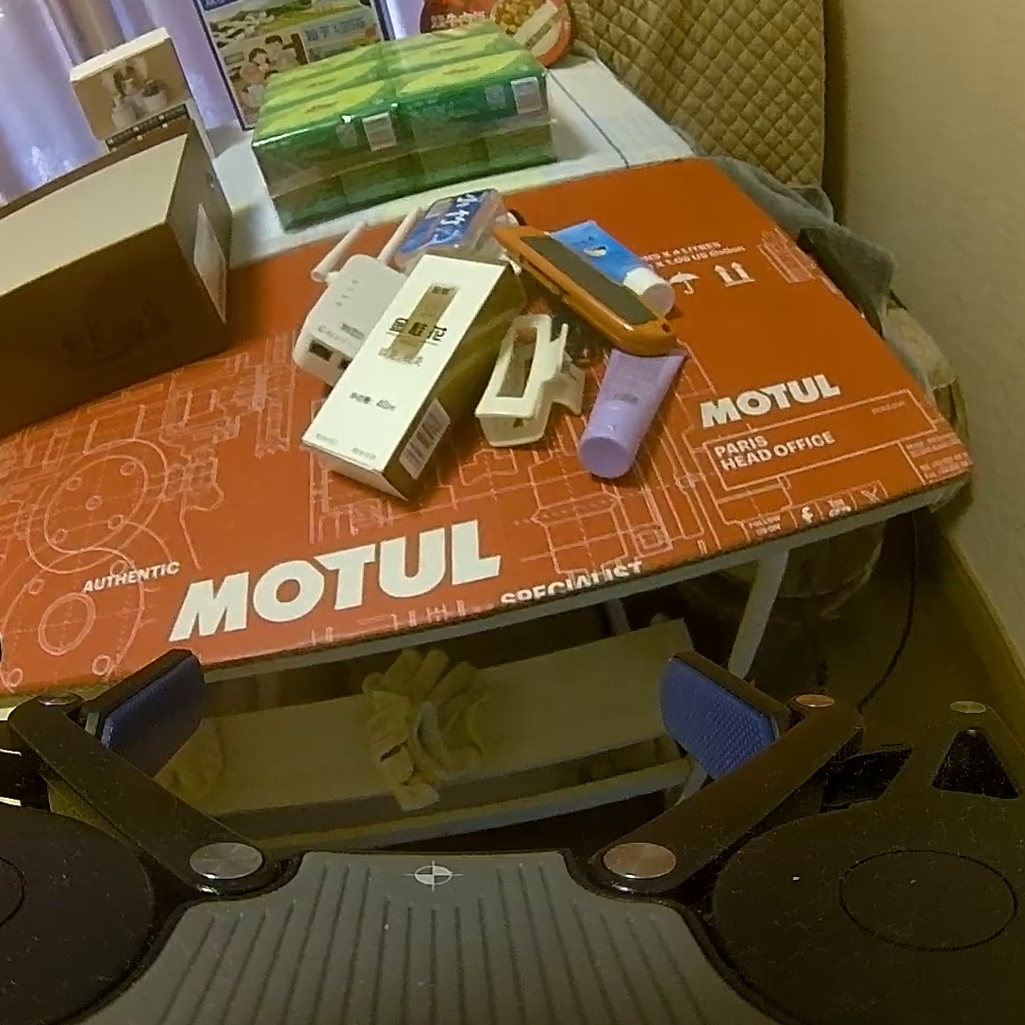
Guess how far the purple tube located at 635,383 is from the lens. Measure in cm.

Looks like 36.9 centimeters.

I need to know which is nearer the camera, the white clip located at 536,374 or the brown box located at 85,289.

That's the white clip.

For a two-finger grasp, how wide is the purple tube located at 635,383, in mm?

Just about 30 millimeters.

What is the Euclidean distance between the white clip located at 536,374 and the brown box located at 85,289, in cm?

About 32.4 centimeters.

